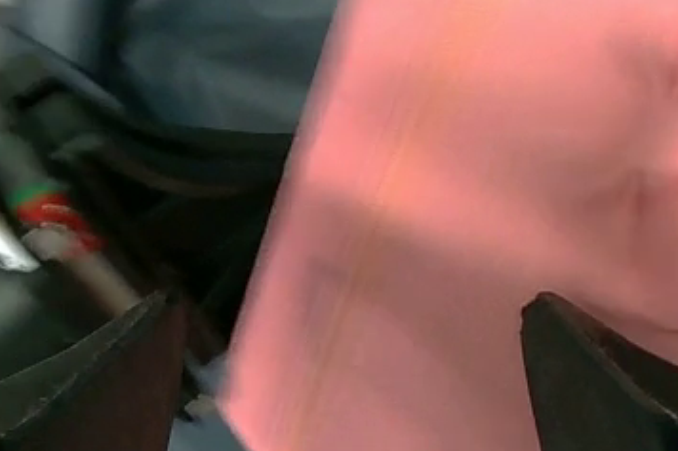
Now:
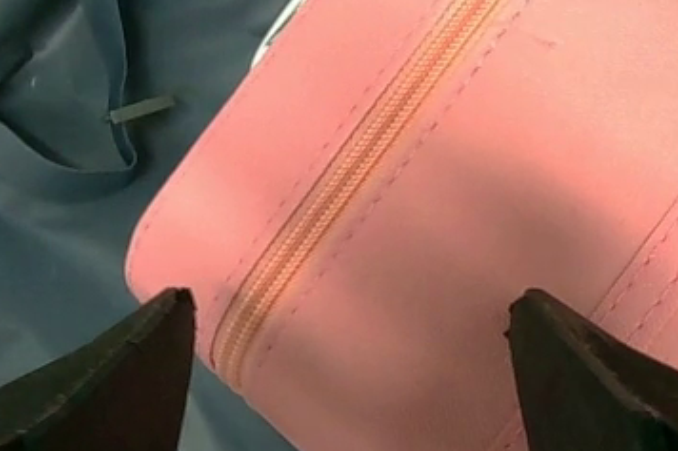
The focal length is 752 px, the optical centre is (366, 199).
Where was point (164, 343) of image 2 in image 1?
on the gripper
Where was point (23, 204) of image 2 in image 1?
hidden
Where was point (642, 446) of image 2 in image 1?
on the gripper
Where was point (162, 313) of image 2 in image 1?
on the gripper
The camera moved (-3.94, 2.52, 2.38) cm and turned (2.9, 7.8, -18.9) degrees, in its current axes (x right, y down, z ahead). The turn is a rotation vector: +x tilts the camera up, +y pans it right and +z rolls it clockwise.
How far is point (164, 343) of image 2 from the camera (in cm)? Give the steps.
Same point in image 1: it moves with the camera, so can't triangulate
Depth ~ 12.8 cm
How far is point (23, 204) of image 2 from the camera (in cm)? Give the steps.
Same point in image 1: hidden, so can't triangulate
Depth ~ 33.5 cm
